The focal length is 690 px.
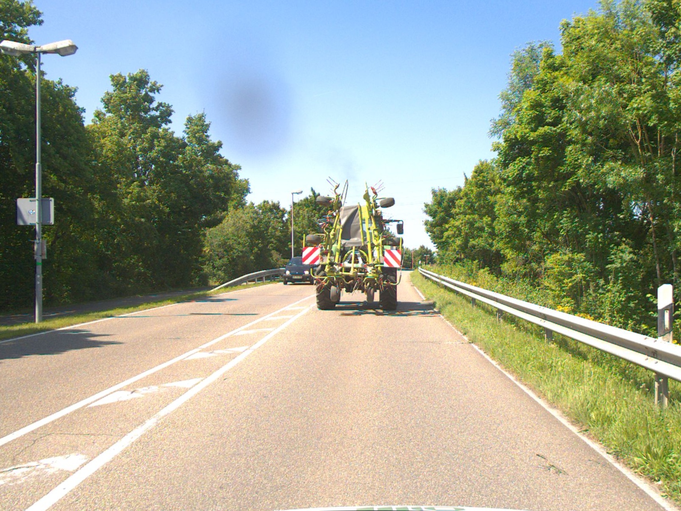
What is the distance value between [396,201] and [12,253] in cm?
1375

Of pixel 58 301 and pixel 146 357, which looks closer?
pixel 146 357

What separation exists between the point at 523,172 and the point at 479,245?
1016 inches

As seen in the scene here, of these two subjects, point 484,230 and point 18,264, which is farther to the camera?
point 484,230

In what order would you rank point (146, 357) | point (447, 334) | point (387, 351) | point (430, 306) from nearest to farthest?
point (146, 357) < point (387, 351) < point (447, 334) < point (430, 306)

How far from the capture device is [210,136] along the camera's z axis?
40254 mm

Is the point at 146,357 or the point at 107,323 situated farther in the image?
the point at 107,323

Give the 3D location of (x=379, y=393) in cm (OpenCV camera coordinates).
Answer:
(42, 145, 755)

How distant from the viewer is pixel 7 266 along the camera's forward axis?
2402cm

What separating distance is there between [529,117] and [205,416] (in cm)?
1743

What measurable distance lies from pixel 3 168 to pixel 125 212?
9980 mm

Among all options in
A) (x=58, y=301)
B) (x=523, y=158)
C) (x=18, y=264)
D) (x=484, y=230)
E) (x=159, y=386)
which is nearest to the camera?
(x=159, y=386)

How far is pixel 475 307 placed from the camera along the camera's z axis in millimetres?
17520

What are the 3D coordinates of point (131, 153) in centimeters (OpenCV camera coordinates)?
(-1038, -486, 3472)

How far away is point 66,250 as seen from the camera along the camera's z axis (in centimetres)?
2851

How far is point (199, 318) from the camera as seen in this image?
16608 mm

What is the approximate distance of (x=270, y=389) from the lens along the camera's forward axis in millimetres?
7891

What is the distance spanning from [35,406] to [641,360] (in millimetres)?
5989

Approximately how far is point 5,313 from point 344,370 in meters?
17.8

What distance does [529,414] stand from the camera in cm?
657

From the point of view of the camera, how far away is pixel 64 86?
24011 millimetres

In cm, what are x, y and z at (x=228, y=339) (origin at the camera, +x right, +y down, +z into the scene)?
(-201, 144, 1246)

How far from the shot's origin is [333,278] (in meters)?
17.5
